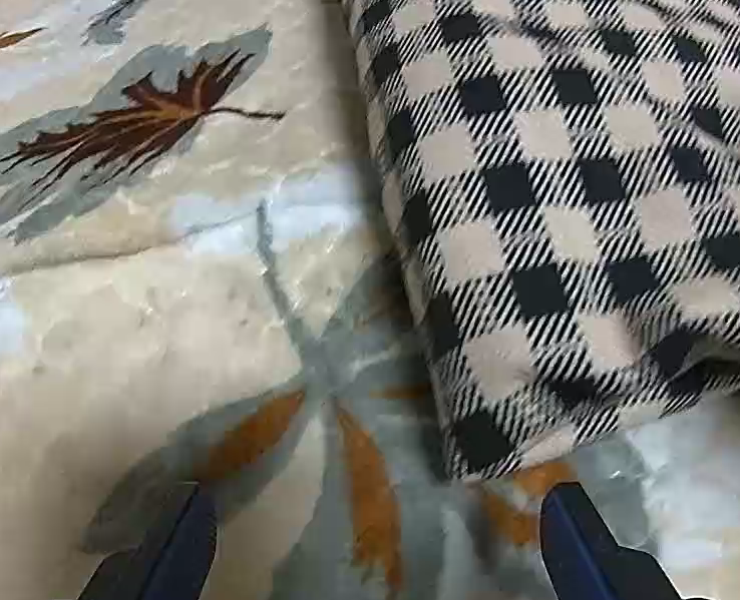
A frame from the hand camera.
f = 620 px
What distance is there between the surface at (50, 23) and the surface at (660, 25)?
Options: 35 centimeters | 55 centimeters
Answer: 35 centimeters
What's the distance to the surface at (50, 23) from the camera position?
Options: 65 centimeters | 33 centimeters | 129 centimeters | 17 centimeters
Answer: 33 centimeters
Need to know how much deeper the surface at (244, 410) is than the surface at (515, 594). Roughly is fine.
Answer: 3 centimeters
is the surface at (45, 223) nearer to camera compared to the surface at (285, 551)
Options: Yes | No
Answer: No
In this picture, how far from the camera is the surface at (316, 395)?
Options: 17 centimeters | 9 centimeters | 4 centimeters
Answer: 17 centimeters
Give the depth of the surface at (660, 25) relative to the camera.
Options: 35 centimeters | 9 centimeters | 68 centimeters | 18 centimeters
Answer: 18 centimeters
